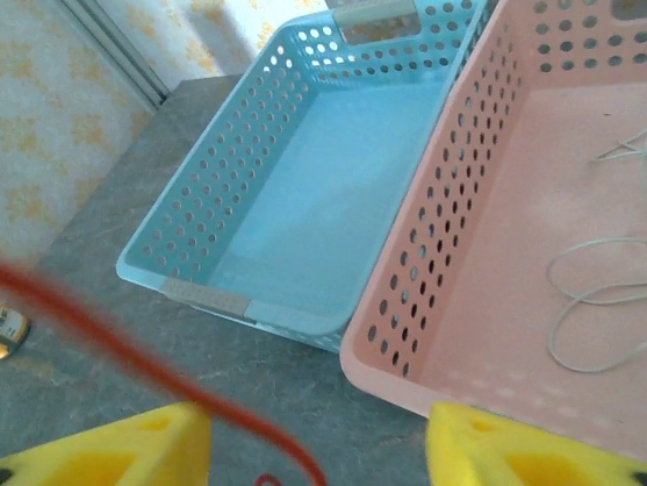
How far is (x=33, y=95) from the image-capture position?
61.3 cm

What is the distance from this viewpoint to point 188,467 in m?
0.08

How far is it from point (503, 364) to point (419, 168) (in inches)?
4.70

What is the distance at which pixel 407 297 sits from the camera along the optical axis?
0.25 meters

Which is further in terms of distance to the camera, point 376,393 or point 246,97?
point 246,97

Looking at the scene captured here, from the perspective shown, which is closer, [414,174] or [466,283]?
[414,174]

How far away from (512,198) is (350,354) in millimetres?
178

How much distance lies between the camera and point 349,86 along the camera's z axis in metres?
0.47

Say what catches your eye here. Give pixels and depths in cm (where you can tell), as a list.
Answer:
- pale whitish cable (604,291)
- blurred red cable (116,337)
- pink basket (430,244): 26.4 cm

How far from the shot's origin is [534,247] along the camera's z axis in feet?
0.93

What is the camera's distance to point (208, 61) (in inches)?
24.89

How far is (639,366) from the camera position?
223 mm

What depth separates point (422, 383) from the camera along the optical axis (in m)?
0.27

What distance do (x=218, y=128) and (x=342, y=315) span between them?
24.4 centimetres

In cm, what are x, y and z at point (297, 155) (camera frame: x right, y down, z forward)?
(-2.5, -8.6, 45.0)

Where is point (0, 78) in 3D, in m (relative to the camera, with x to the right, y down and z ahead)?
(-0.418, -0.213, 0.581)

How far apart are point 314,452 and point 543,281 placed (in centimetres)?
17.2

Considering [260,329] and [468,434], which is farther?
[260,329]
